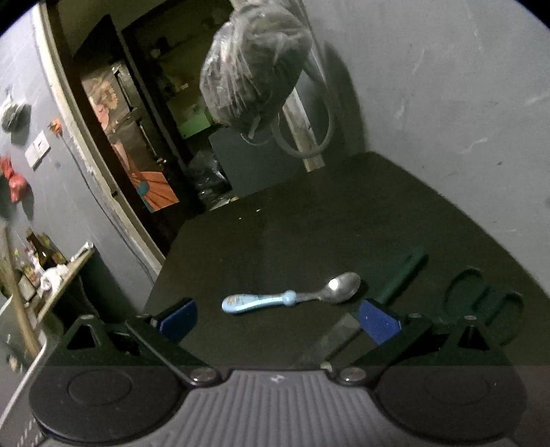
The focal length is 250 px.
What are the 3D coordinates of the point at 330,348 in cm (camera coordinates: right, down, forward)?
(4.4, 9.3, 19.5)

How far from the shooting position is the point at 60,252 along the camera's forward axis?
35.34 inches

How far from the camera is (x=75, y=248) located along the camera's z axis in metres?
0.90

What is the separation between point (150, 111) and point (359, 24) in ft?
4.82

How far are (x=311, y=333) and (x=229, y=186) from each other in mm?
1618

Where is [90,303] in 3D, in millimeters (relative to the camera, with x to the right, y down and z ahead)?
(-926, 330, 982)

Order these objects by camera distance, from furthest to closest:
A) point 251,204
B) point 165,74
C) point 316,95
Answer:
point 165,74, point 316,95, point 251,204

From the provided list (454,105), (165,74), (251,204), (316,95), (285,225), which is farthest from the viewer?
(165,74)

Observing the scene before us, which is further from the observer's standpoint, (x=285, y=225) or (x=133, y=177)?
(x=133, y=177)

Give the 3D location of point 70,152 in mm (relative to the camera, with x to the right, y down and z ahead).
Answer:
(-783, -318, 689)

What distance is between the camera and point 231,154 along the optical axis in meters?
1.11

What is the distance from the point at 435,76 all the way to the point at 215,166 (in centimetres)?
170.0

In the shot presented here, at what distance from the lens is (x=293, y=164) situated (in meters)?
1.10

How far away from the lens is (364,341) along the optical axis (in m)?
0.19

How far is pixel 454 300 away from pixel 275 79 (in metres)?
0.45

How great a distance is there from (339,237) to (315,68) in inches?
19.58

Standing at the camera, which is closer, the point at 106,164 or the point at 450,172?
the point at 450,172

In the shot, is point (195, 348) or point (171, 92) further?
point (171, 92)

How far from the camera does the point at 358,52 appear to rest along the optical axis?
0.34m

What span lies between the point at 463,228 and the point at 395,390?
0.27 meters

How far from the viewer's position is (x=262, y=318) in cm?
25.9

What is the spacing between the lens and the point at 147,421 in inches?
1.45

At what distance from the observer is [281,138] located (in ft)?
2.06
